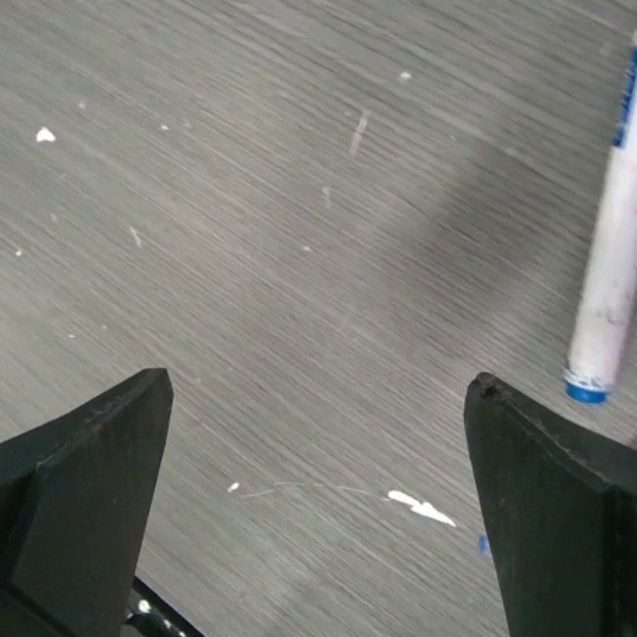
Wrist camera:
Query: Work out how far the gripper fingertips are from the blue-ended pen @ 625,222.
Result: approx. 0.106 m
